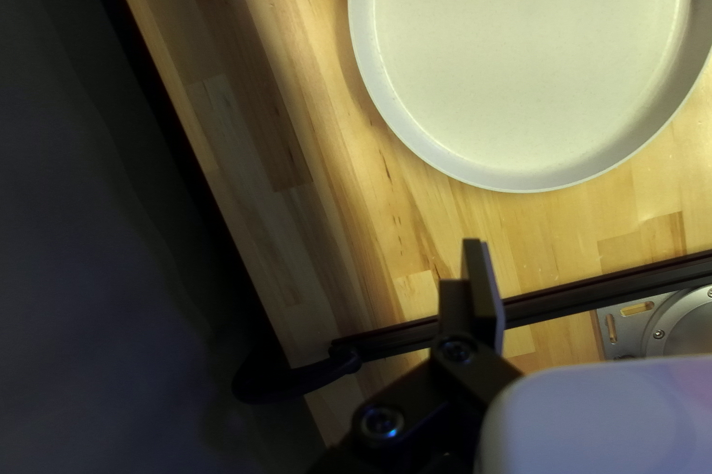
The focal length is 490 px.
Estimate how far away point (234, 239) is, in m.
0.41
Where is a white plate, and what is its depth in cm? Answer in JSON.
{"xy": [526, 89], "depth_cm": 36.1}
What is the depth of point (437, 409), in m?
0.10
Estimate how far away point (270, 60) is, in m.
0.36
